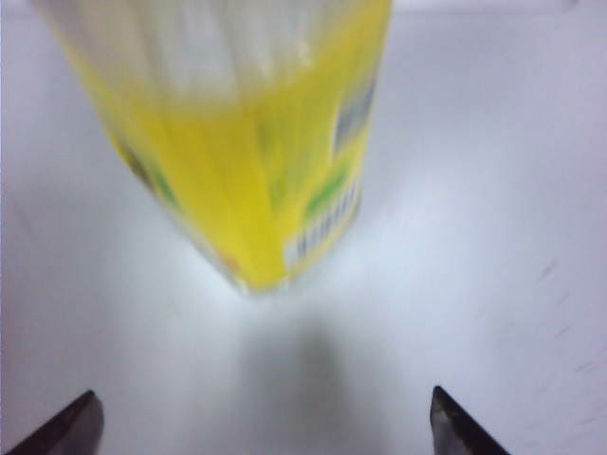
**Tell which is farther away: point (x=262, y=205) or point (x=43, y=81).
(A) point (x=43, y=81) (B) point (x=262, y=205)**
A

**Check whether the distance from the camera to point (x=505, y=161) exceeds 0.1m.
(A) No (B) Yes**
B

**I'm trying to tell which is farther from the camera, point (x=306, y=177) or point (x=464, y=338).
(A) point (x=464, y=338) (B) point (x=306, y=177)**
A

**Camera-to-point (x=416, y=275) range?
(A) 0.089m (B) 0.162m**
B

